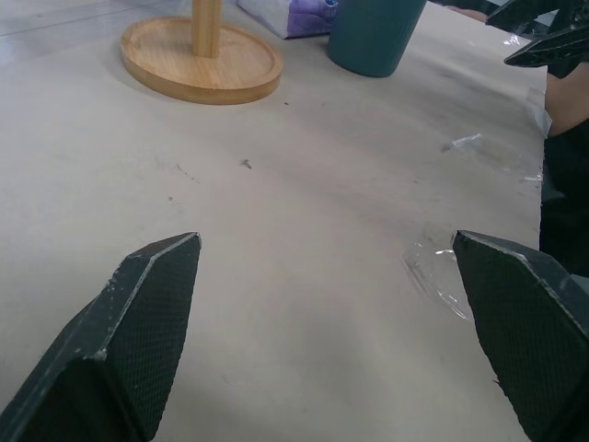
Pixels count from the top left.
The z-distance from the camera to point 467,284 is 0.09m.
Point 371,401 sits 0.13m from the camera.
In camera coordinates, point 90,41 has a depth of 0.27m.
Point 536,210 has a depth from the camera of 0.25m.
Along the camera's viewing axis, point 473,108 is 0.35m out.
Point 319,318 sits 0.15m from the camera.
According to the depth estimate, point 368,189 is 0.22m from the camera.
